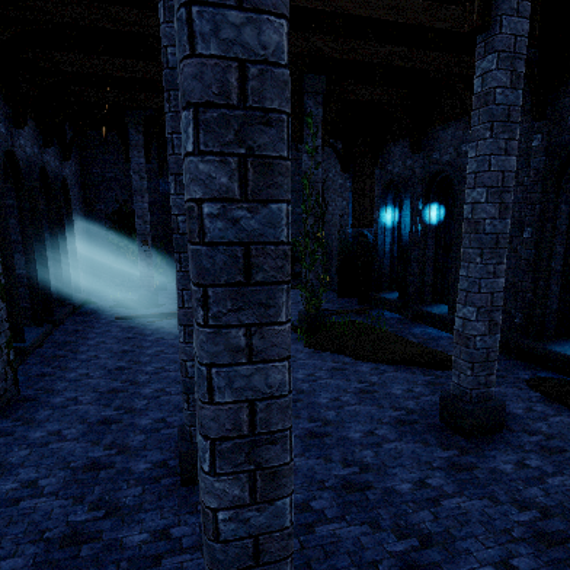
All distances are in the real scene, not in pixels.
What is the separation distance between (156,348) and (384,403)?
6552 millimetres

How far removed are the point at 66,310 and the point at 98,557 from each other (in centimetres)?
1123

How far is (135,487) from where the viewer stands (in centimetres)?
550

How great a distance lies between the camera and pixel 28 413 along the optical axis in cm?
793

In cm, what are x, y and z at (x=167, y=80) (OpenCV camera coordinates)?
(-115, -203, 507)

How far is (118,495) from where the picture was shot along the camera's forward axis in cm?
536

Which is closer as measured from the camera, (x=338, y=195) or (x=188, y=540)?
(x=188, y=540)

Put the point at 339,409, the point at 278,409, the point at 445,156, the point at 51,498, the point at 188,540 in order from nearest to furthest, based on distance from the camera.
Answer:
the point at 278,409
the point at 188,540
the point at 51,498
the point at 339,409
the point at 445,156

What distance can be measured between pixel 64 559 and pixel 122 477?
1.46 m

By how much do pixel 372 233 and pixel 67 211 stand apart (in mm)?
11124

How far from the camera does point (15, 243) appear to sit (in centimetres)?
1154

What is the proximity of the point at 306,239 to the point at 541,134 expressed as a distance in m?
6.50

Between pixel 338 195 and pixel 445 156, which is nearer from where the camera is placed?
pixel 445 156

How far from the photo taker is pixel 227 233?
2.32 meters

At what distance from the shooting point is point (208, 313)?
2353 mm

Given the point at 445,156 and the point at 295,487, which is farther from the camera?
the point at 445,156

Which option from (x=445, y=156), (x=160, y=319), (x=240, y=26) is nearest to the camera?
(x=240, y=26)

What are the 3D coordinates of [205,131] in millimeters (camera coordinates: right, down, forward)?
(-349, -684, 2244)

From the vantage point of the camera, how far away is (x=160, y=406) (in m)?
8.10

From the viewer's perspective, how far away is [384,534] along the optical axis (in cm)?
442

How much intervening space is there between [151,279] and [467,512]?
15879mm

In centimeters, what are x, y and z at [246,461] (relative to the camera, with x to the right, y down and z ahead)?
(-20, 97, 247)

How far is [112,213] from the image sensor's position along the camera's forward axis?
2261cm
